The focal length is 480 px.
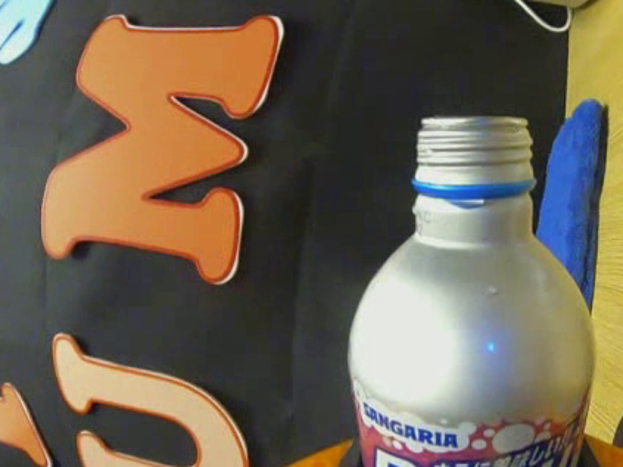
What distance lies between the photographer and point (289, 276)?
50.2 cm

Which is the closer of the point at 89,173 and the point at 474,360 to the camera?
the point at 474,360

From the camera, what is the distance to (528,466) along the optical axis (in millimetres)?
84

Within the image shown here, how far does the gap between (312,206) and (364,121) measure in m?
0.121

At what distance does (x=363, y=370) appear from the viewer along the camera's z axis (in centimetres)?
10.0

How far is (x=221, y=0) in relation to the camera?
536mm

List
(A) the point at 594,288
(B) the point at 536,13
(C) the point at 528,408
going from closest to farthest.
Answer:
(C) the point at 528,408
(A) the point at 594,288
(B) the point at 536,13

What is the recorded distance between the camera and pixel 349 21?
1.729ft

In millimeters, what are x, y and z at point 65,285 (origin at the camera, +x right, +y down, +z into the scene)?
(-316, 65, 533)

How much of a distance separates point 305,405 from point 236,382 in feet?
0.270

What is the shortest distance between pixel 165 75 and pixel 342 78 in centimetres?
21.6

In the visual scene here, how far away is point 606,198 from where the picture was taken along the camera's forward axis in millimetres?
337

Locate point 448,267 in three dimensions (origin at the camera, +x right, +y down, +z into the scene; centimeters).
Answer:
(2.8, 0.8, 9.3)

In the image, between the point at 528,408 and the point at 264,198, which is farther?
the point at 264,198

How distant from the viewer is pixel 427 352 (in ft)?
0.289

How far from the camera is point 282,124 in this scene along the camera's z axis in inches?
20.20

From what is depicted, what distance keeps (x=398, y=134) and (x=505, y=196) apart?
17.04 inches
